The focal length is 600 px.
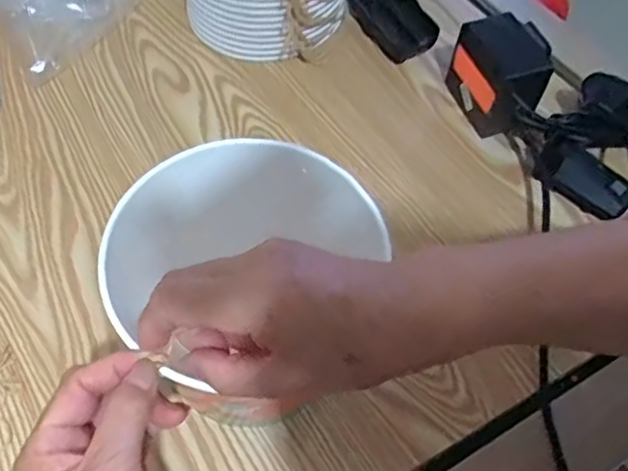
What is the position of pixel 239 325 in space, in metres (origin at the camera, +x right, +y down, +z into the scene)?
(-0.032, 0.038, 0.249)

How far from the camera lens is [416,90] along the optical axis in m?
0.612

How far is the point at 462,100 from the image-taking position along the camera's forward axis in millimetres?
595

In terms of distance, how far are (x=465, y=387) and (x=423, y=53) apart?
34.9 centimetres

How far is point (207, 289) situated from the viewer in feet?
0.856

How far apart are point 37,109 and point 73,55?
77mm

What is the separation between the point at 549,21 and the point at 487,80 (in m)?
0.226

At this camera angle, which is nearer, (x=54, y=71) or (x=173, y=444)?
(x=173, y=444)

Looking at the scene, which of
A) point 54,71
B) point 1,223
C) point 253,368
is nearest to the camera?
point 253,368

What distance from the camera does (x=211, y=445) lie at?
40.6 centimetres

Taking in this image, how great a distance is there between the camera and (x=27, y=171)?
52.6 centimetres

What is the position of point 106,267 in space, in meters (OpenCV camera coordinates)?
(-0.118, 0.018, 0.326)

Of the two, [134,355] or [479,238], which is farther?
[479,238]

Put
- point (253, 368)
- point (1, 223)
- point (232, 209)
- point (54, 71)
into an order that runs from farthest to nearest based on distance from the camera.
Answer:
point (54, 71), point (1, 223), point (232, 209), point (253, 368)

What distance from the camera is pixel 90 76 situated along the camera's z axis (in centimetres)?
59.6

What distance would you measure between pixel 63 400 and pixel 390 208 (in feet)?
1.108

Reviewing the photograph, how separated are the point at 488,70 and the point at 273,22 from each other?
0.200 m

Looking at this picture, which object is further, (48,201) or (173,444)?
(48,201)

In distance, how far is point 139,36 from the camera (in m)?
0.631

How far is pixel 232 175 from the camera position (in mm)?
379

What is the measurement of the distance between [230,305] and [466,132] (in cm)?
39.2

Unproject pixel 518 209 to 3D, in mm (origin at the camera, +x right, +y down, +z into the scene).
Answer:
(171, -21, 539)

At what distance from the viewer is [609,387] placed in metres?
0.465
